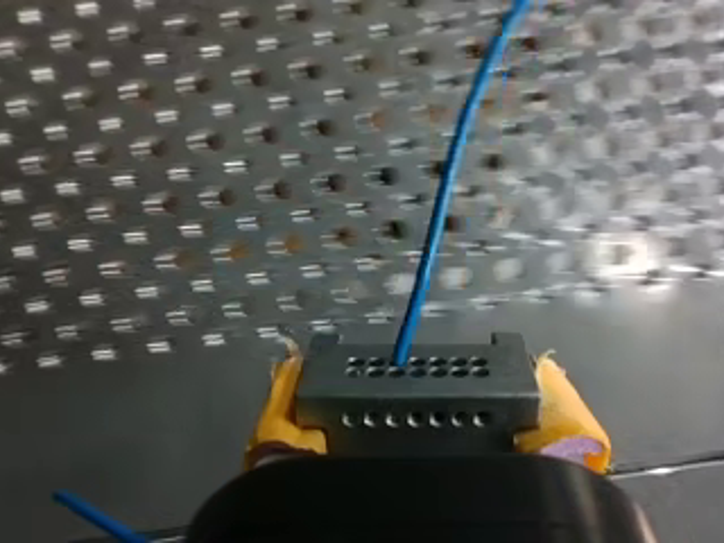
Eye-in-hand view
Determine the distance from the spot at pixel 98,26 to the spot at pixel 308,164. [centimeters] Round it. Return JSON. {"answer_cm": 9}
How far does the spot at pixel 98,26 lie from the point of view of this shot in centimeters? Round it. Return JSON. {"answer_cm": 25}
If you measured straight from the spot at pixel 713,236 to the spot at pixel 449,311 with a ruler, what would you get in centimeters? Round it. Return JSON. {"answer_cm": 10}
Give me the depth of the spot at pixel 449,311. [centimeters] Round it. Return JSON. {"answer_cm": 25}
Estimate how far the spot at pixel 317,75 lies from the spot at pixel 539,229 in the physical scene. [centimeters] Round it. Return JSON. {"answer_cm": 10}
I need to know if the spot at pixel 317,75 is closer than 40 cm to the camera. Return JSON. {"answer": true}
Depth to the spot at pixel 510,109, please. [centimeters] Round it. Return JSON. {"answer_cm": 24}
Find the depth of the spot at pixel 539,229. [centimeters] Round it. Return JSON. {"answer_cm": 25}
